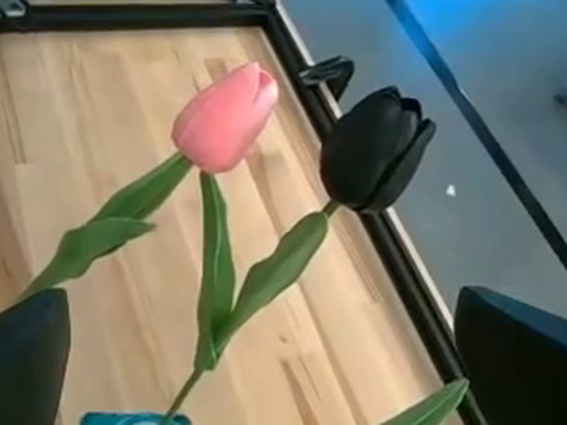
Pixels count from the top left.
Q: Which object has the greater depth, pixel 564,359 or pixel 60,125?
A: pixel 60,125
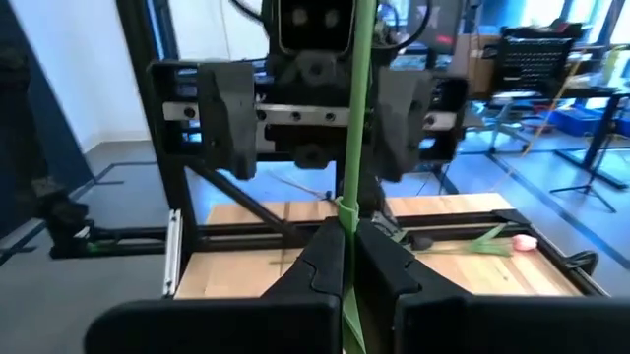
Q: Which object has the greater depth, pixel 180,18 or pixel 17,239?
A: pixel 180,18
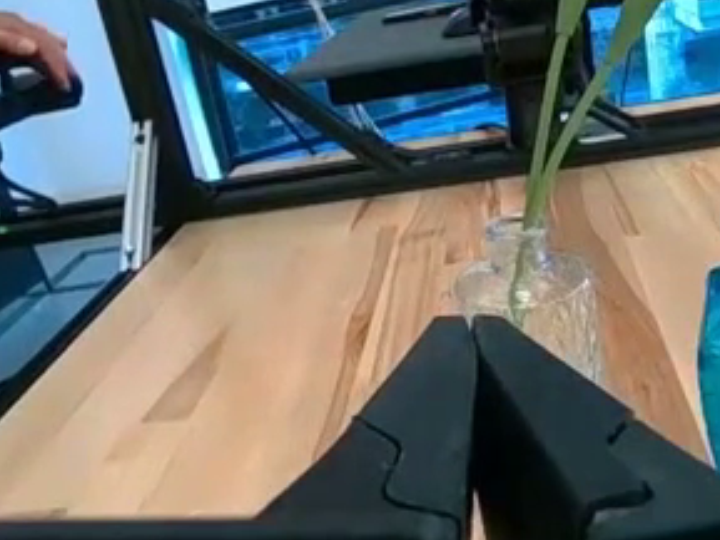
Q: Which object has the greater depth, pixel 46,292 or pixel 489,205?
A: pixel 46,292
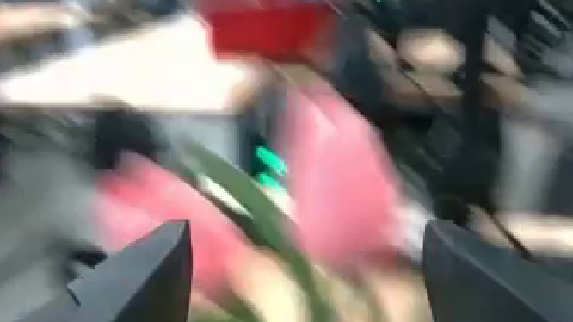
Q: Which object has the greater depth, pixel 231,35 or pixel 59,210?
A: pixel 59,210
